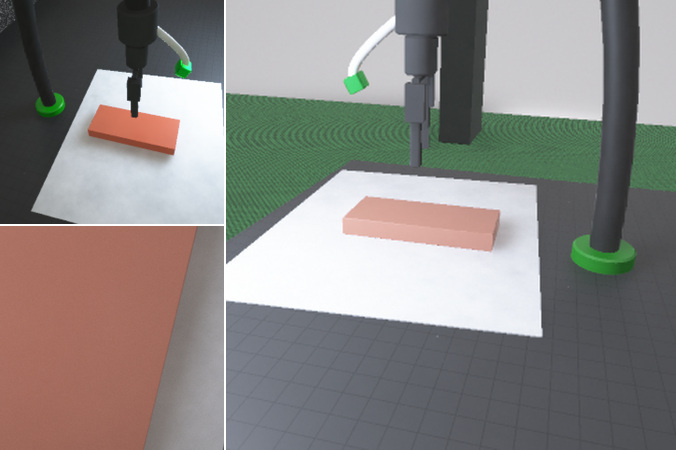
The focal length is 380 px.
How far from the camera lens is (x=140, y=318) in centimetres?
20.7

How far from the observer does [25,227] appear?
180 millimetres

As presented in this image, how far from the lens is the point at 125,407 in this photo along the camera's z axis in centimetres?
23.2

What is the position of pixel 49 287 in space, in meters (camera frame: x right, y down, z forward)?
(-0.032, -0.026, 0.194)

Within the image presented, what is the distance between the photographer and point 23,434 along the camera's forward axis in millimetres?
234

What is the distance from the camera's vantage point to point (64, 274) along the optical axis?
19.2cm

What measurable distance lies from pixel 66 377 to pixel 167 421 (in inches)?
3.76

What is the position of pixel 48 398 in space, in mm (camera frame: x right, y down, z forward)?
(-38, 36, 224)

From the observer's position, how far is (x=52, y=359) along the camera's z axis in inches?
8.38

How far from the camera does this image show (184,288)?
0.233m

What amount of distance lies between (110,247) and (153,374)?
79mm

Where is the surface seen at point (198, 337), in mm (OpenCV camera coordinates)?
(55, -1, 249)

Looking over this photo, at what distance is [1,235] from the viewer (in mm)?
181

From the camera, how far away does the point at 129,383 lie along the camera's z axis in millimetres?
225
